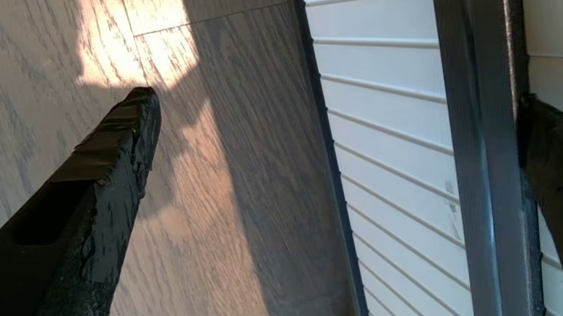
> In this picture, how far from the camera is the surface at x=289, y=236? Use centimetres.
Around 42.1cm.
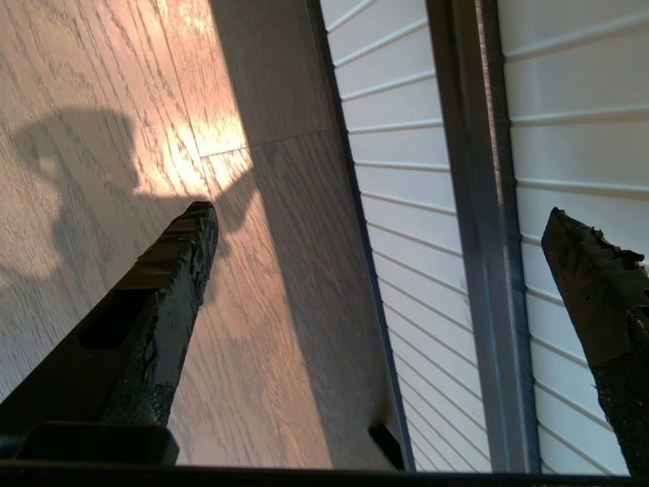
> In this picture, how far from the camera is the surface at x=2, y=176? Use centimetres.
Around 33.0cm.
